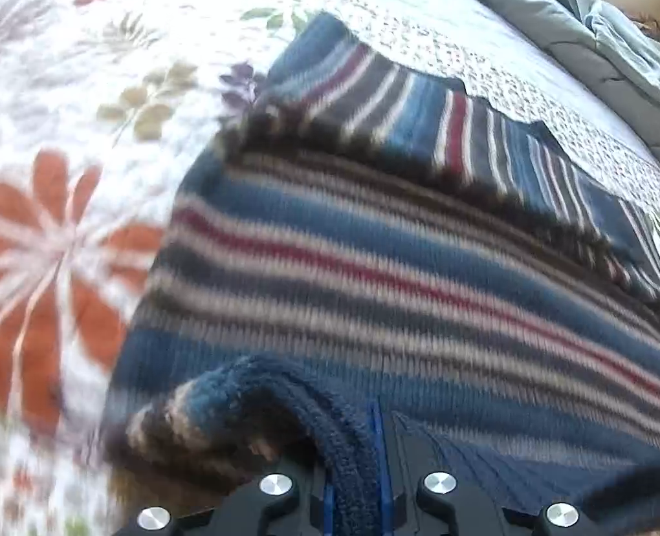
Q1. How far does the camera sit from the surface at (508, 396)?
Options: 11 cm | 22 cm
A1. 22 cm

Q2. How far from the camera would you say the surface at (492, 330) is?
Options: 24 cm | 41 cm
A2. 24 cm

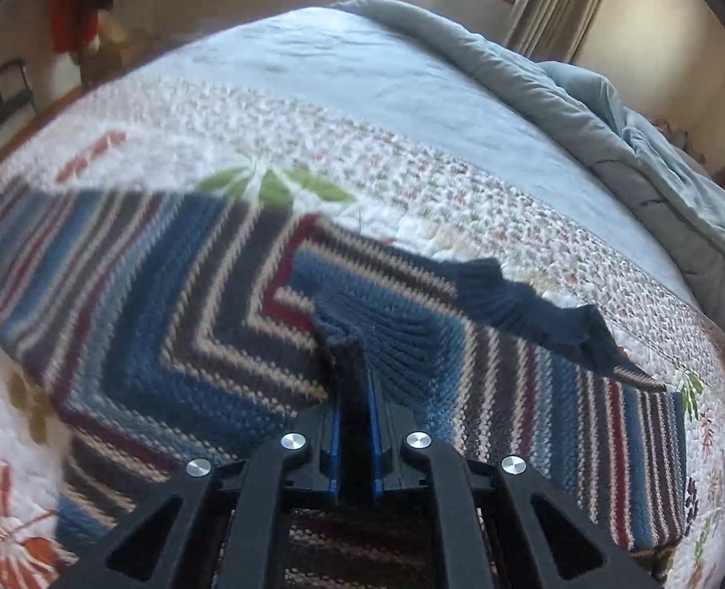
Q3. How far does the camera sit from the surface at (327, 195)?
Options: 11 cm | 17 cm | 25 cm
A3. 25 cm

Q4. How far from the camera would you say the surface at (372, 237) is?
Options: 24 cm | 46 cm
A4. 24 cm

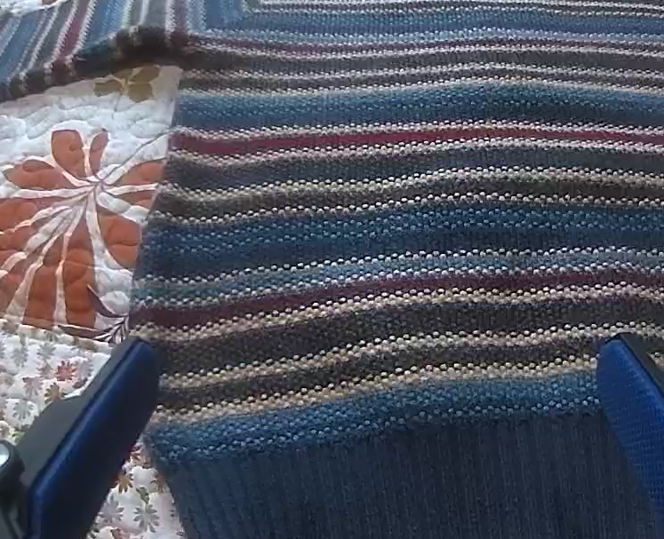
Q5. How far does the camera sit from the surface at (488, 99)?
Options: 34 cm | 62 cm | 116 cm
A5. 34 cm

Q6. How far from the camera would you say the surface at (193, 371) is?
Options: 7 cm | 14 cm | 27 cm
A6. 27 cm

